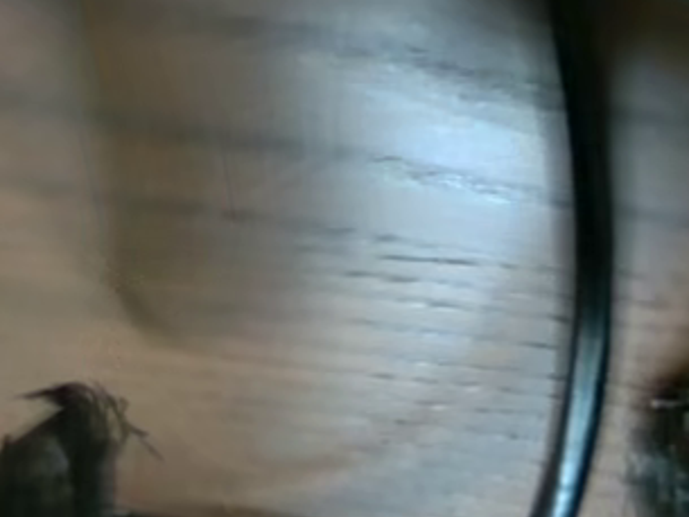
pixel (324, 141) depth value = 7.3 cm.
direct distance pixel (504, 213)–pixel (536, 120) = 1.3 cm.
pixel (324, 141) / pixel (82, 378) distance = 7.2 cm.
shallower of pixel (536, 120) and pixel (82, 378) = Pixel (536, 120).
